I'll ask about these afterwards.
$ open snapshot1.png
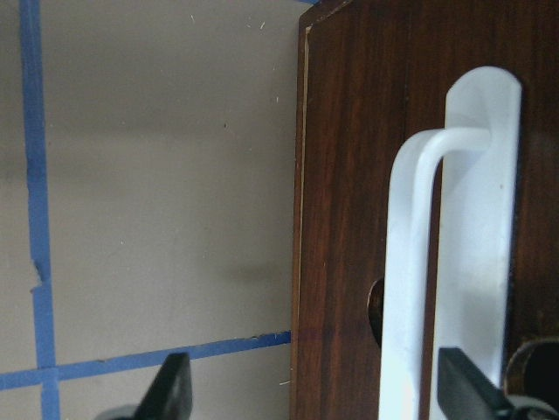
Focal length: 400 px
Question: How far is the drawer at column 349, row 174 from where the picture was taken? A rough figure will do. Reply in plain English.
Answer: The camera sees the drawer at column 349, row 174 at a depth of 22 cm.

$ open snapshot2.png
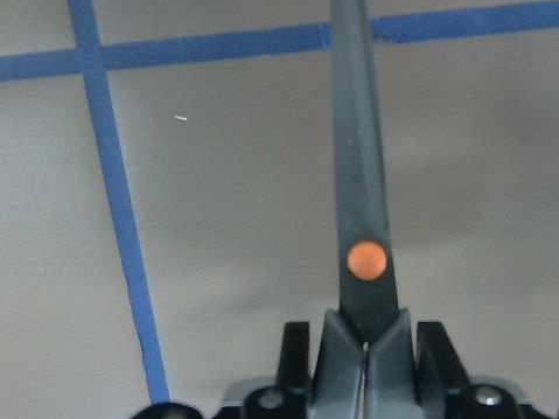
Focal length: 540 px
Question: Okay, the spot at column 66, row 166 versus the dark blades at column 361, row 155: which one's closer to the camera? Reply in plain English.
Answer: The nearer to the camera, of the spot at column 66, row 166 and the dark blades at column 361, row 155, is the dark blades at column 361, row 155.

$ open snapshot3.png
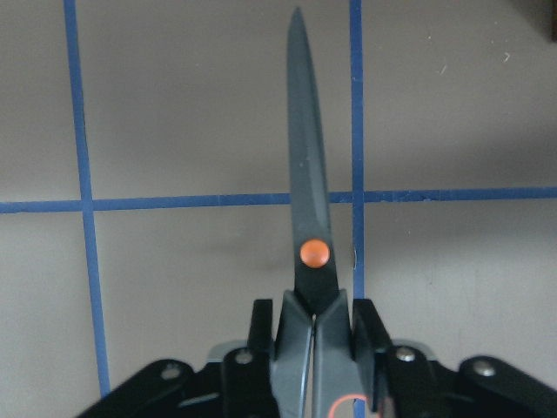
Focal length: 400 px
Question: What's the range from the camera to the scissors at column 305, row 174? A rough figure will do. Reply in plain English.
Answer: The distance from the camera to the scissors at column 305, row 174 is 14 cm.

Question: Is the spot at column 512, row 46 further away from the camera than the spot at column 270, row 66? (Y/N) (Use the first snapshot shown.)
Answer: N

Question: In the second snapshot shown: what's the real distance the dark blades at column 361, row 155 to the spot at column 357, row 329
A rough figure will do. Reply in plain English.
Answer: The direct distance between the dark blades at column 361, row 155 and the spot at column 357, row 329 works out to 5 cm.

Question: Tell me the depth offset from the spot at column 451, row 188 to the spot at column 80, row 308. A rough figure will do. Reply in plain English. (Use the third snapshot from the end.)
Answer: The distance from the camera to the spot at column 80, row 308 minus the distance to the spot at column 451, row 188 comes out to 10 cm.

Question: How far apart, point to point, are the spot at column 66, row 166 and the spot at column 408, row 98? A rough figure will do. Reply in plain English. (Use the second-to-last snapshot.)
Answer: Between the spot at column 66, row 166 and the spot at column 408, row 98, the distance is 15 cm.

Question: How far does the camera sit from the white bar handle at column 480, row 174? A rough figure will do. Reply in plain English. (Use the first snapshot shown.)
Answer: The z-distance from the camera to the white bar handle at column 480, row 174 is 14 cm.

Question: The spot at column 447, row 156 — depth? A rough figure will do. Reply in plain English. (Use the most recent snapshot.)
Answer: In camera coordinates, the spot at column 447, row 156 has a depth of 35 cm.

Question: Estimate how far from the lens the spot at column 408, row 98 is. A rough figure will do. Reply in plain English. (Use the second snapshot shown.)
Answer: From where the picture was taken, the spot at column 408, row 98 is about 22 cm away.

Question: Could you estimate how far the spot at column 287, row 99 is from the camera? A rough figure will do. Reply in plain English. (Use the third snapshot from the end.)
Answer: In camera coordinates, the spot at column 287, row 99 has a depth of 28 cm.

